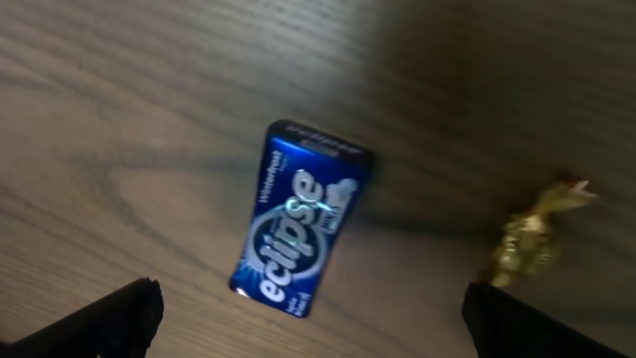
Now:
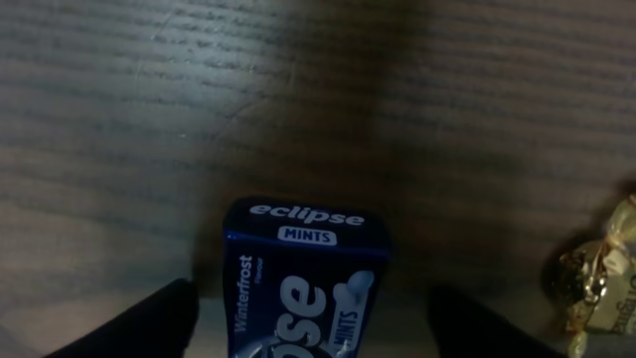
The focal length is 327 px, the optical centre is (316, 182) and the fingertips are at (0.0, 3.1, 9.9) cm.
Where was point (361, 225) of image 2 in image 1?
[357, 153]
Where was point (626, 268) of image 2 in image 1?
[539, 227]
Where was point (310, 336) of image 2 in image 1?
[306, 217]
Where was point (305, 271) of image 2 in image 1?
[313, 169]
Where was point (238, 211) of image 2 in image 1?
[277, 126]
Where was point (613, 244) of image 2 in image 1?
[537, 210]
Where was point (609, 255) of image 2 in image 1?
[530, 217]
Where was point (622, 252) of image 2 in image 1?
[541, 217]
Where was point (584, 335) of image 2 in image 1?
[504, 275]
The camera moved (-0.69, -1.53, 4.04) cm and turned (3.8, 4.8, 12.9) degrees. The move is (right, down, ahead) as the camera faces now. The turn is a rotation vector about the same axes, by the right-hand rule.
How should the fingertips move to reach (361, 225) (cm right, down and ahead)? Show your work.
Match in image 1: (357, 153)
Lens distortion: small
With the camera's turn undone = (357, 153) rotated by (-3.8, -4.8, -12.9) degrees = (325, 169)
Parallax in y = 169 - 225 = -56 px
Pixels from centre = 169 - 182 = -13 px
Depth = (focal length * move down - pixels from centre * move ahead) / parallax = (327 * (-1.53) - (-13) * 4.04) / (-56) = (-500.31 - (-52.52)) / (-56) = -447.79 / (-56) = 8.0 cm
Right of the camera = (x - centre x) * depth / focal length = (361 - 316) * 8.0 / 327 = 1.1 cm
Down from the camera = (y - centre y) * depth / focal length = (225 - 182) * 8.0 / 327 = 1.1 cm
Offset = (right, down, depth) - fingertips = (1.1, 1.1, 8.0) - (0.0, 3.1, 9.9) = (1.1, -2.0, -1.9) cm
Is that point where the fingertips would close? no
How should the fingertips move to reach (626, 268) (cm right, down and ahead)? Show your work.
Match in image 1: (539, 227)
Lens distortion: small
With the camera's turn undone = (539, 227) rotated by (-3.8, -4.8, -12.9) degrees = (509, 200)
Parallax in x = 509 - 626 = -117 px
Pixels from centre = 509 - 316 = 193 px
Depth = (focal length * move right - pixels from centre * move ahead) / parallax = (327 * (-0.69) - 193 * 4.04) / (-117) = (-225.63 - 779.72) / (-117) = -1005.35 / (-117) = 8.6 cm
Right of the camera = (x - centre x) * depth / focal length = (626 - 316) * 8.6 / 327 = 8.2 cm
Down from the camera = (y - centre y) * depth / focal length = (268 - 182) * 8.6 / 327 = 2.3 cm
Offset = (right, down, depth) - fingertips = (8.2, 2.3, 8.6) - (0.0, 3.1, 9.9) = (8.2, -0.8, -1.3) cm
Is that point where the fingertips would close? no
